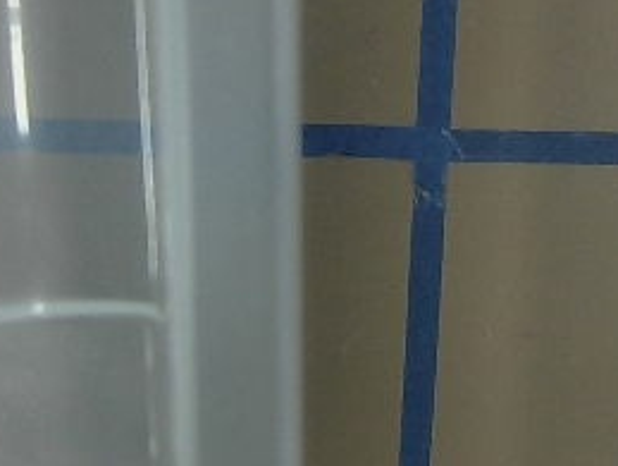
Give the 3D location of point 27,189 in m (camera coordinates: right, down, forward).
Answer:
(-0.079, -0.012, 0.326)

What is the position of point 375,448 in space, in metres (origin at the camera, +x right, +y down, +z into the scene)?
(0.021, 0.068, 0.356)

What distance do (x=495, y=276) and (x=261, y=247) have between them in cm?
7.1

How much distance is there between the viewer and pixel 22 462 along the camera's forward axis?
35.7 centimetres

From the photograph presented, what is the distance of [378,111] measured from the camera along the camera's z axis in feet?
1.039

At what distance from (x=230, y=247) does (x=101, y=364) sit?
54 mm

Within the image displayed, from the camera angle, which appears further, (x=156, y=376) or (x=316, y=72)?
(x=156, y=376)

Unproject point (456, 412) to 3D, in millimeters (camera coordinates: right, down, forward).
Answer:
(47, 57, 351)

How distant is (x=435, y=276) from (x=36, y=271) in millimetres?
117

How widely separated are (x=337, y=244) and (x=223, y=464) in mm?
82

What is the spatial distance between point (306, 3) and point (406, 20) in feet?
0.092

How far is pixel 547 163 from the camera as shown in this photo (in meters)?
0.322

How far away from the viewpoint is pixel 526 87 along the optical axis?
0.314 m

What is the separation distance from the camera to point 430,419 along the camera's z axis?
35.2 centimetres

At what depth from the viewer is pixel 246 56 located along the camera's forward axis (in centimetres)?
31.1

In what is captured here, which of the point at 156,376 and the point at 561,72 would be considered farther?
the point at 156,376

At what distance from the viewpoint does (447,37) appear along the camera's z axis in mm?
309

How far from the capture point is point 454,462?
0.357m

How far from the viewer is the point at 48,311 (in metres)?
0.339
